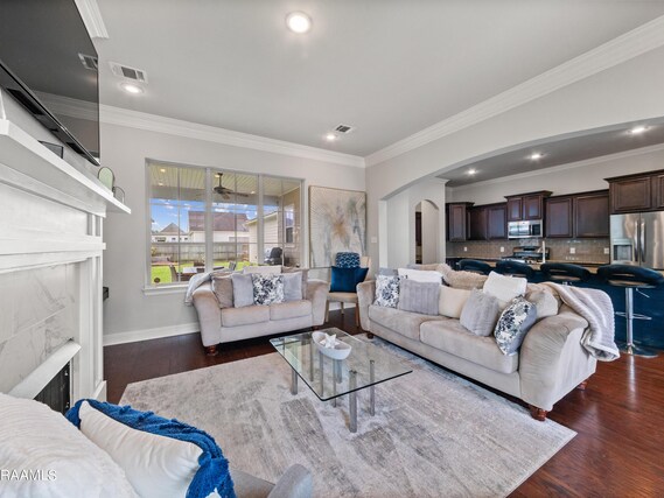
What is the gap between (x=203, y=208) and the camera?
3980 millimetres

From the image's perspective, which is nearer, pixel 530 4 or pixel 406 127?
pixel 530 4

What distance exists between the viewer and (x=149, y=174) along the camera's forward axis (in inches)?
144

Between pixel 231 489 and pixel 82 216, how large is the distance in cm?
180

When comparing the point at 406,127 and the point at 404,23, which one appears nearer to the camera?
the point at 404,23

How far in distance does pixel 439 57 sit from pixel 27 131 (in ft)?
9.44

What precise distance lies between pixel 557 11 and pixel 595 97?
3.04 ft

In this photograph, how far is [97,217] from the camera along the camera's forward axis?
1868 mm

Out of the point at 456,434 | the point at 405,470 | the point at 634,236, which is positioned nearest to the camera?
the point at 405,470

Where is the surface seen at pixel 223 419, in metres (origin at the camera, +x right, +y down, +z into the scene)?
(-0.77, 1.20, 1.91)

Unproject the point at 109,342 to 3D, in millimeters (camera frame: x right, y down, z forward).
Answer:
(-2715, 1135, 3286)

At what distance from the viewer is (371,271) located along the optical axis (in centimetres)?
511

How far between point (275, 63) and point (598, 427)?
3.70 meters

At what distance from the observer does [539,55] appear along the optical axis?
2.43 meters

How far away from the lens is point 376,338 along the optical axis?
3.47 meters

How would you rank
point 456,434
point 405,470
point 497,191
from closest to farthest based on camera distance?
1. point 405,470
2. point 456,434
3. point 497,191

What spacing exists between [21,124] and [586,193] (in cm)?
727

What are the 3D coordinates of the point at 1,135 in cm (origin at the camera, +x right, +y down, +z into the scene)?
(-76, -26, 62)

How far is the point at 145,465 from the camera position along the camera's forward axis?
0.51 meters

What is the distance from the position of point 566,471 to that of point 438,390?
2.86 ft

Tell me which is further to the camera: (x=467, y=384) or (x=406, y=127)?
(x=406, y=127)

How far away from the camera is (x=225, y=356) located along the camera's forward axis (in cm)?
302

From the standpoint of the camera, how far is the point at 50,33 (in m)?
1.27
